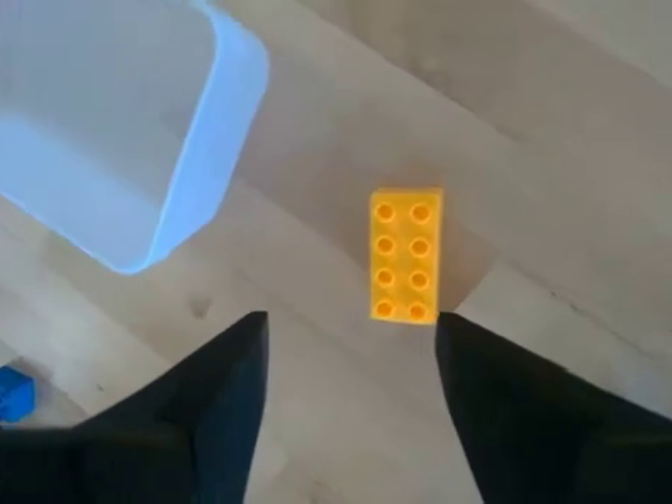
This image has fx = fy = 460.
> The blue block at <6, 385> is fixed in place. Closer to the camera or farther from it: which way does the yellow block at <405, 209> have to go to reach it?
farther
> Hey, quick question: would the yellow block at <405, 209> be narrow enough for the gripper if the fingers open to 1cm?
no
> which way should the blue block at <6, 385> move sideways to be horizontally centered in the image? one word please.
right
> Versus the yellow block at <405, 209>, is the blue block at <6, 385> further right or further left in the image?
left
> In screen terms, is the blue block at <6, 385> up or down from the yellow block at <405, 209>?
down
